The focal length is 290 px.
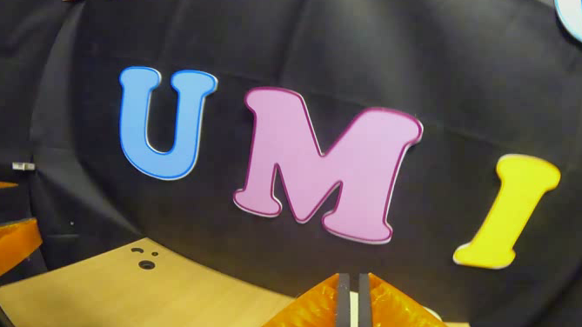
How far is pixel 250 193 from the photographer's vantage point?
59.1 centimetres

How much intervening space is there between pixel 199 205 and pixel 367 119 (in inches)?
18.02

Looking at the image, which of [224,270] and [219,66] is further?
[224,270]

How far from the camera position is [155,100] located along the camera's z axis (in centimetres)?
60.7

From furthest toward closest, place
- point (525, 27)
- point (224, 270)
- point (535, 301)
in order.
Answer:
point (224, 270) > point (535, 301) > point (525, 27)

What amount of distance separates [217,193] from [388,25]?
1.758ft

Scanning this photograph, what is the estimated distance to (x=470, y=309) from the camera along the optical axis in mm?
506

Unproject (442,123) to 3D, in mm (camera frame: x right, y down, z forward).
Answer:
(263, -82, 432)

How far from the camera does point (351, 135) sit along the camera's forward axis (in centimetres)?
48.9

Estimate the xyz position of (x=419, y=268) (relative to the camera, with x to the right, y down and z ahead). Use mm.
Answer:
(266, 264, 517)

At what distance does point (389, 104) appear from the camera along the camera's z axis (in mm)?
458

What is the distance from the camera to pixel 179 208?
2.271ft

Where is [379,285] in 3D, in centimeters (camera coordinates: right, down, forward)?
(4.0, 6.8, 11.8)

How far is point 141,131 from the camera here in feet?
2.091

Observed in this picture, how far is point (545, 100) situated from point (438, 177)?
28.9 cm

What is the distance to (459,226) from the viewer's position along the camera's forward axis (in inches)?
18.18

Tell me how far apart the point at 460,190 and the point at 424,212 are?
85mm

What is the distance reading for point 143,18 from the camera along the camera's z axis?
0.582 m

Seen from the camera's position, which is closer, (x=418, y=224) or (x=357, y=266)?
(x=418, y=224)

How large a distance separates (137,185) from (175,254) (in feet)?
0.935

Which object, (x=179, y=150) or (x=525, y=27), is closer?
(x=525, y=27)

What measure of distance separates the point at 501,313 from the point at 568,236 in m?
0.297

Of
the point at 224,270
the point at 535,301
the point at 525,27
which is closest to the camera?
the point at 525,27
